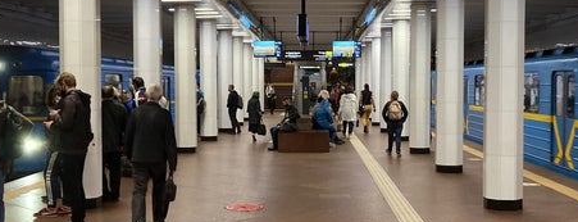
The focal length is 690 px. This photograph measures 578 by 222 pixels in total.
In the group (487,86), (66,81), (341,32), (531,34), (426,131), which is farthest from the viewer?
(341,32)

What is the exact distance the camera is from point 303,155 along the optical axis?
1558cm

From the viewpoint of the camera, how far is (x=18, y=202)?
918cm

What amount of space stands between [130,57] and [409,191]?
27.7 m

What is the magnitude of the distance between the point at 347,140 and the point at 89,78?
38.3 feet

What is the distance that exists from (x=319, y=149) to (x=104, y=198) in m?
7.69

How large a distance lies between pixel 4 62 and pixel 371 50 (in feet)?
62.3

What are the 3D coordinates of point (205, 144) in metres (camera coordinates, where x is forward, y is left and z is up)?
(18.64, 2.26, -0.90)

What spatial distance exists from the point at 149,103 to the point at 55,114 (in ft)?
3.46

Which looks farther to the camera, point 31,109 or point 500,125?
point 31,109

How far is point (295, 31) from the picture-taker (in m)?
32.0

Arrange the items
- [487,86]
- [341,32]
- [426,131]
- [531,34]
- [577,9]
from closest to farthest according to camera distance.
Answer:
[487,86] < [426,131] < [577,9] < [531,34] < [341,32]

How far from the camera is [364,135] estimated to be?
2177 centimetres

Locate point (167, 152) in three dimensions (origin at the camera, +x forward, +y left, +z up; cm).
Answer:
(708, 125, -42)

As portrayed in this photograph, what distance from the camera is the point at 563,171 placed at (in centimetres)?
1188

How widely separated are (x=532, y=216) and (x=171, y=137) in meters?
4.42

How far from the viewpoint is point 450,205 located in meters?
8.95

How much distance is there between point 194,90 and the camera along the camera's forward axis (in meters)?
16.5

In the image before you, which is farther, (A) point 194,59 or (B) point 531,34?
(B) point 531,34

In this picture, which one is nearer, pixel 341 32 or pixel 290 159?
pixel 290 159

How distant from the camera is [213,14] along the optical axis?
18.6 m

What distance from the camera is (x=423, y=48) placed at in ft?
51.3

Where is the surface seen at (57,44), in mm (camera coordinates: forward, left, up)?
(24555, 8236, 2368)
